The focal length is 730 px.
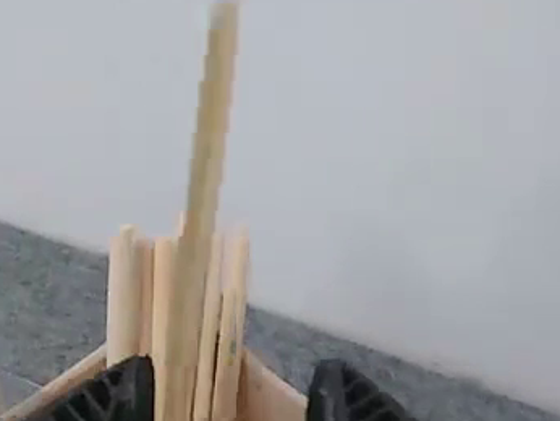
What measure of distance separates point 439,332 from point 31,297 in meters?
0.210

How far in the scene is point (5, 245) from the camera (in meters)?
0.401

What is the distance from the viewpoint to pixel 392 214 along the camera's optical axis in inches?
13.62

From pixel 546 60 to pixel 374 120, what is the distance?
6.8 cm

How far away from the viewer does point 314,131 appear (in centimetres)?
33.2

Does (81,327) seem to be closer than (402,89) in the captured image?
No

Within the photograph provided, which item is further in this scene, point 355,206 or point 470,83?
point 355,206

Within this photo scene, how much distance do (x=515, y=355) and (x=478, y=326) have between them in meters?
0.024

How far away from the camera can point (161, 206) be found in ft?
1.253

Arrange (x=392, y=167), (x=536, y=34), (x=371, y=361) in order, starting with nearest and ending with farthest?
(x=536, y=34) < (x=392, y=167) < (x=371, y=361)

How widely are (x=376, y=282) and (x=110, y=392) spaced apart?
0.271 m

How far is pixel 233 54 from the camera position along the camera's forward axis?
30.9 centimetres

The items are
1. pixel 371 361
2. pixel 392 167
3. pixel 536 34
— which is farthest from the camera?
pixel 371 361

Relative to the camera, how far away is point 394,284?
369mm

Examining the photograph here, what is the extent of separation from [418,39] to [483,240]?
0.098 metres

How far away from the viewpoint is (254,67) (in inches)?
12.66

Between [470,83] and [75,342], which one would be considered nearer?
[470,83]

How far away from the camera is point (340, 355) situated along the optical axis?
380 millimetres

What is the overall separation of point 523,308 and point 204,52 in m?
0.188

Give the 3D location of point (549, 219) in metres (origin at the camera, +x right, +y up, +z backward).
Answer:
(0.112, -0.004, -0.327)

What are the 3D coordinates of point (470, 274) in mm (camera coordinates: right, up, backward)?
(87, -30, -354)

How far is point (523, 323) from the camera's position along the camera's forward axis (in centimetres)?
36.2

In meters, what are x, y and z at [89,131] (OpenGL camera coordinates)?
(-0.097, 0.040, -0.368)
